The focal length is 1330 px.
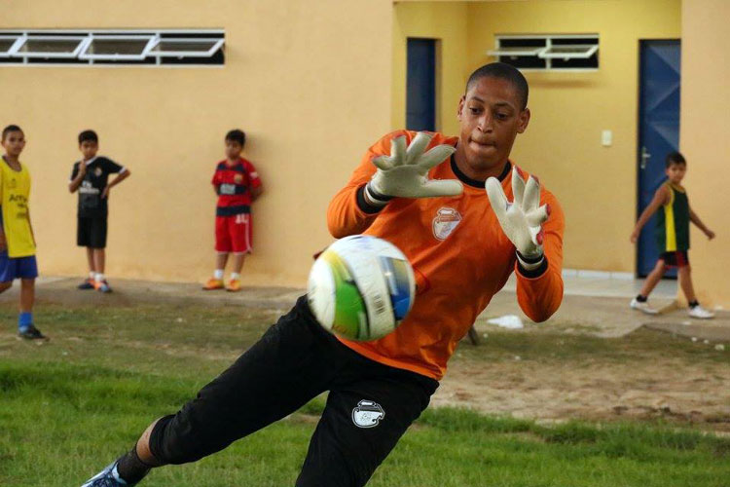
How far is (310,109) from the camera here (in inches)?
608

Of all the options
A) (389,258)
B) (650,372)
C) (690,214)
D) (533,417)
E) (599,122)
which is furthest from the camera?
(599,122)

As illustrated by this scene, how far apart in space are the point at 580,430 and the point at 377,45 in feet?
25.2

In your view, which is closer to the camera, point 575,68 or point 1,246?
point 1,246

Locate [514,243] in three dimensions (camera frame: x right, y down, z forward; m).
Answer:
(0.52, 0.00, 4.64)

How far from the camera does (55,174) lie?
645 inches

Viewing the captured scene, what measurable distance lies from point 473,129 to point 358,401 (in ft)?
3.66

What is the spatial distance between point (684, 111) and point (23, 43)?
315 inches

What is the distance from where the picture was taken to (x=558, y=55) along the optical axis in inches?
636

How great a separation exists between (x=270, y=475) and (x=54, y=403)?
2.41 metres

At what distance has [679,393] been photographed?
10094mm

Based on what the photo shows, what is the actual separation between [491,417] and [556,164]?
810cm

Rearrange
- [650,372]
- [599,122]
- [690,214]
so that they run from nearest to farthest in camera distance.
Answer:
[650,372] → [690,214] → [599,122]

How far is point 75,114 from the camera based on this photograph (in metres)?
16.3

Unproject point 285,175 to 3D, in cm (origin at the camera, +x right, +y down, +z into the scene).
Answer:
(-93, -79, 1560)

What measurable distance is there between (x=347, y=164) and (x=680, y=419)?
23.0 ft

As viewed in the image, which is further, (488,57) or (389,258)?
(488,57)

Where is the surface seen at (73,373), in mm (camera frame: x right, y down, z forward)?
(-2123, 946, 9695)

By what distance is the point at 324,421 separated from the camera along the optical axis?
195 inches

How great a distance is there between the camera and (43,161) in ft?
53.9

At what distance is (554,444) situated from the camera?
8125mm

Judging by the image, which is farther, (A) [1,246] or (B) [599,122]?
(B) [599,122]

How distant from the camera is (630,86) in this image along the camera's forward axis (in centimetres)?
1596
